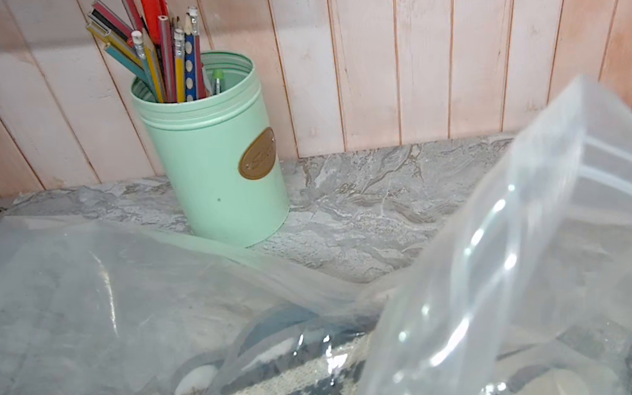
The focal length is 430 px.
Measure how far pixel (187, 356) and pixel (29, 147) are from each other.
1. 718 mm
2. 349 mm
2
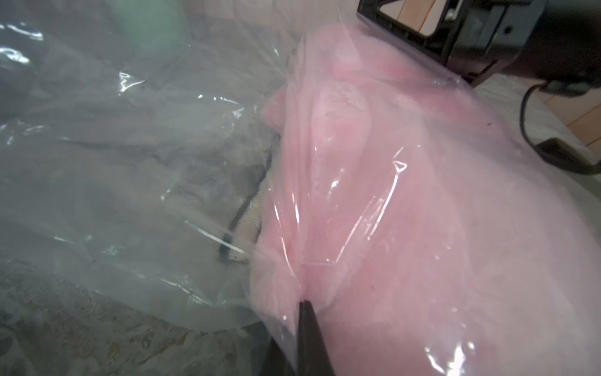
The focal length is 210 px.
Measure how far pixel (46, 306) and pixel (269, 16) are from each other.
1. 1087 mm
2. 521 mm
2
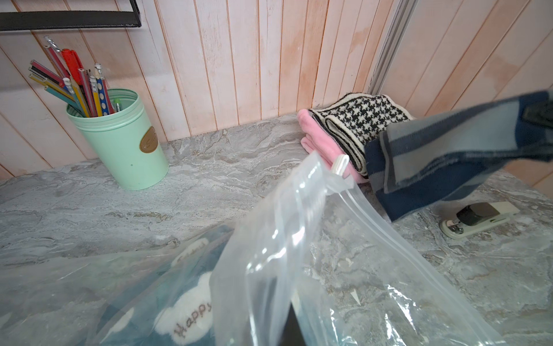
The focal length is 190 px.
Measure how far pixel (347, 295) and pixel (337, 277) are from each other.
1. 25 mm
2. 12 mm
1
